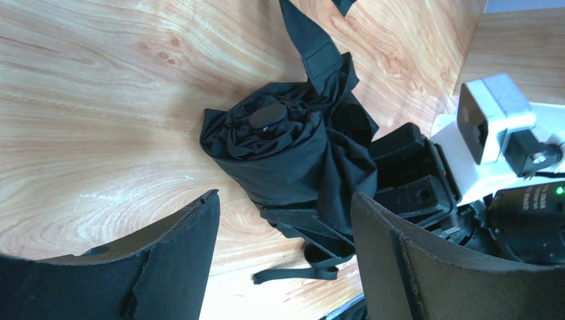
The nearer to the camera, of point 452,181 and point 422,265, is point 422,265.
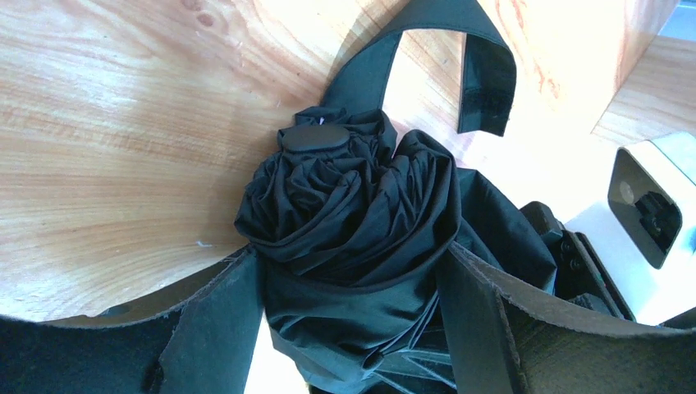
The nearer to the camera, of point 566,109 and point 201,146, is point 201,146.
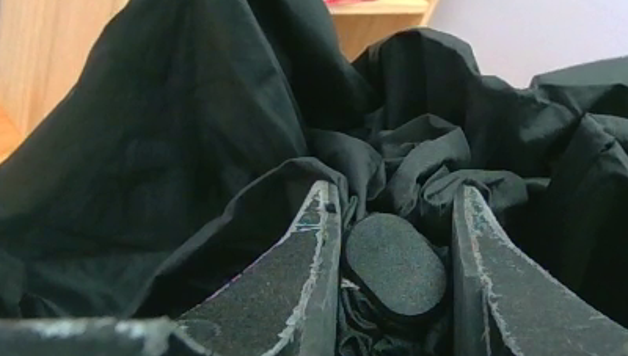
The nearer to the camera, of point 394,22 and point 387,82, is point 387,82.
